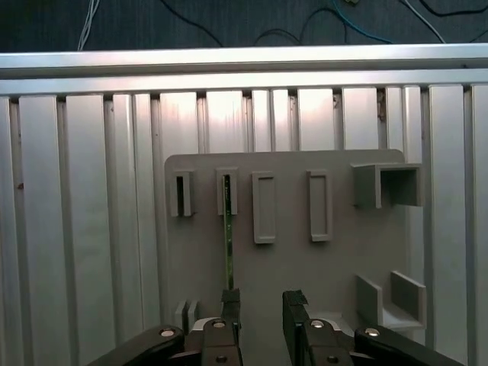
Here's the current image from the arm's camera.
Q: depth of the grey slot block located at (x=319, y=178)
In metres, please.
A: 0.249 metres.
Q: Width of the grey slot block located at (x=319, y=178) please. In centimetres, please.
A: 1.8 centimetres.
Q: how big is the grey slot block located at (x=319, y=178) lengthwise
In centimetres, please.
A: 5.9 centimetres.
